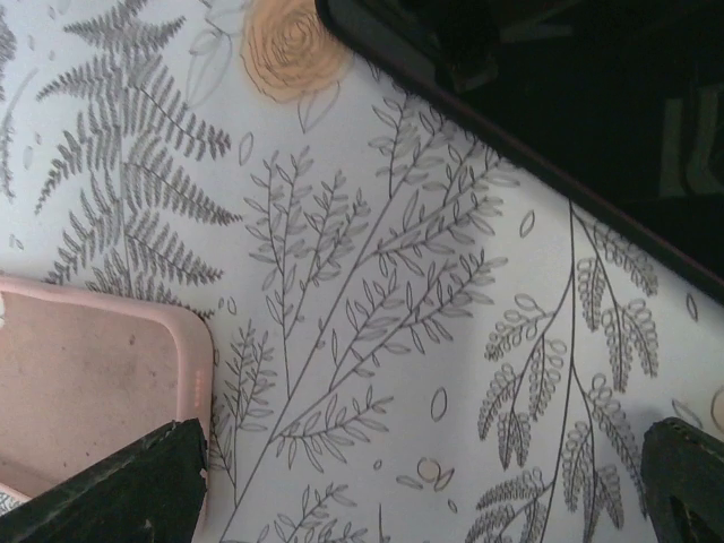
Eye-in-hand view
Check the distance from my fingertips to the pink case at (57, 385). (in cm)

It measures 15.1 centimeters.

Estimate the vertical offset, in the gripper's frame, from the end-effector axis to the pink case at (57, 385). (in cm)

Go 3.9 centimeters down.

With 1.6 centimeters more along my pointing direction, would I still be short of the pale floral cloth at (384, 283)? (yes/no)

yes

